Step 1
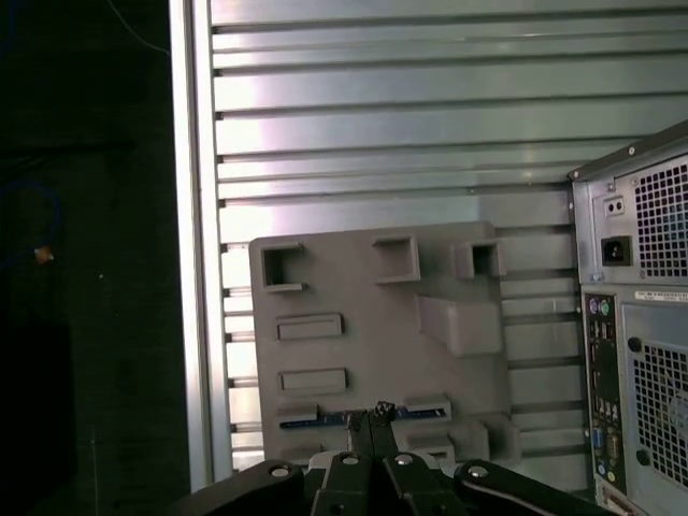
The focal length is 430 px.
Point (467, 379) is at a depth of 37.0 cm.
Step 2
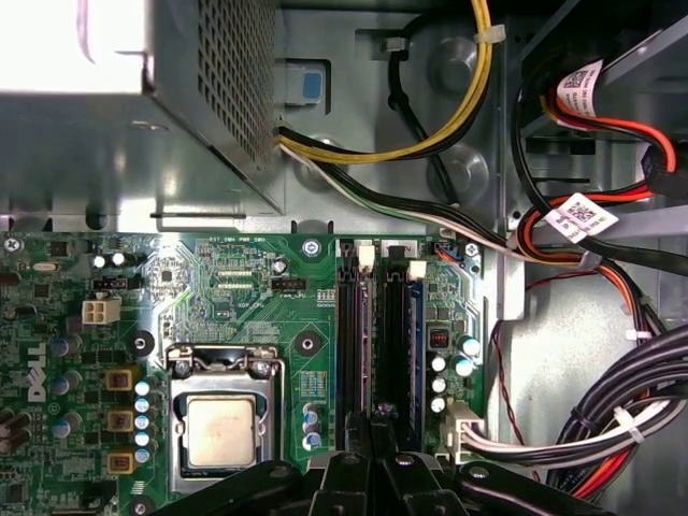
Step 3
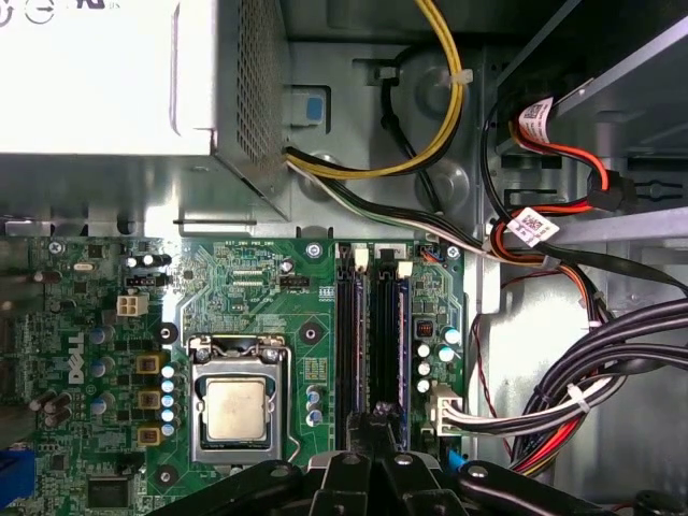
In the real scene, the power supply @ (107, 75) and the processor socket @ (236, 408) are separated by 17.6 cm, point to point.
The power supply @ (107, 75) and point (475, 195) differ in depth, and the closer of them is the power supply @ (107, 75).
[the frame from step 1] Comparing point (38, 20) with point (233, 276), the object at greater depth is point (38, 20).
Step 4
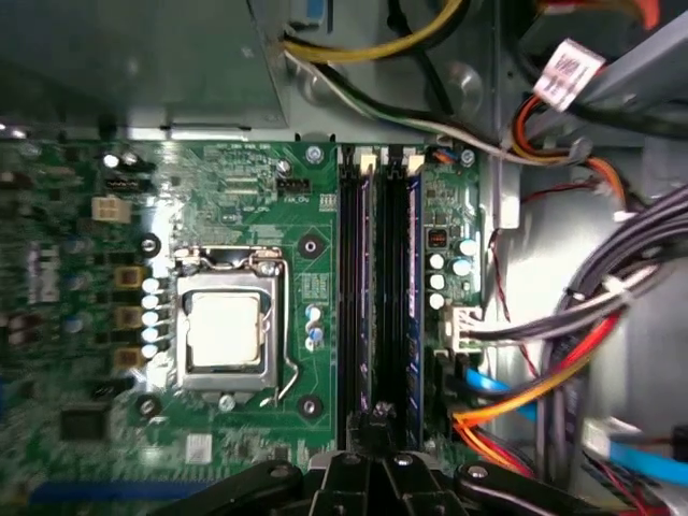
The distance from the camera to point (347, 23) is 21.4 cm.
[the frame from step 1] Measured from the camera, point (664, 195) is 29.2 cm away.
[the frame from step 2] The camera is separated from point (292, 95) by 20.3 cm.
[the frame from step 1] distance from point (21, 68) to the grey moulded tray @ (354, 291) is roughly 143.1 cm
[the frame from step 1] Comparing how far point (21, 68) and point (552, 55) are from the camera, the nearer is point (552, 55).
